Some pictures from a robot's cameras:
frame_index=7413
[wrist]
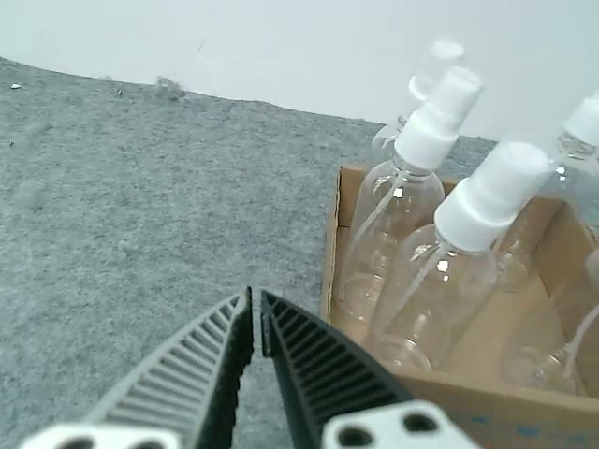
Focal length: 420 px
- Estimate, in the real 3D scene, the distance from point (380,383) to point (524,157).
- Approx. 9.1 cm
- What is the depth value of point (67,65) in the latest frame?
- Approx. 53.0 cm
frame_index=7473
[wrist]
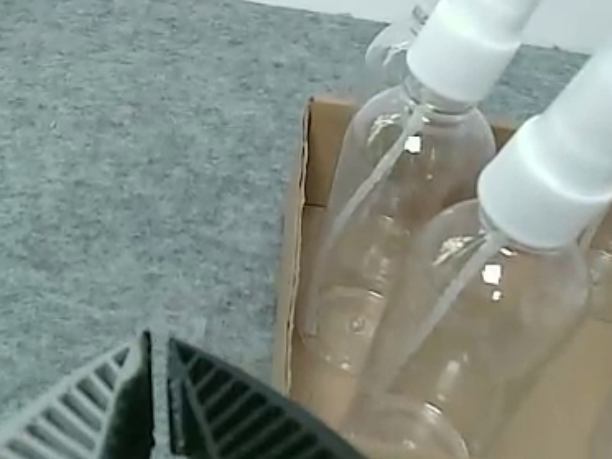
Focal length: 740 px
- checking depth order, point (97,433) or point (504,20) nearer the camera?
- Point (97,433)
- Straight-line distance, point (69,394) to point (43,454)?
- Approx. 1.7 cm
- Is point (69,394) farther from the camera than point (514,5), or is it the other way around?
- Point (514,5)
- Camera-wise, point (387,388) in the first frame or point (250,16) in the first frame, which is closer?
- Point (387,388) in the first frame
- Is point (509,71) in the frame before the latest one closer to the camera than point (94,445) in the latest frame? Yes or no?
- No
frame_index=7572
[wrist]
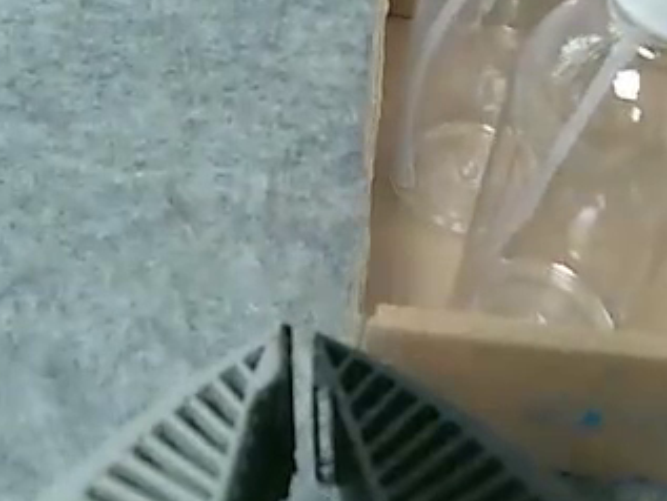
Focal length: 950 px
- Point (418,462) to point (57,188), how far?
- Approx. 14.8 cm
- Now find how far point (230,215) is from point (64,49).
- Approx. 7.0 cm
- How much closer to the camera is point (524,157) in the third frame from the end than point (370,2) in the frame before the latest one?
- 36.8 cm
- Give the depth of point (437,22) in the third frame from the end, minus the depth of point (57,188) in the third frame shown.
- 21.4 cm
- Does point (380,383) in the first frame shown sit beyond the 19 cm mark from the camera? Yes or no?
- No
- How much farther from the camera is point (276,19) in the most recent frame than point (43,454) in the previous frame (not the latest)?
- 16.4 cm
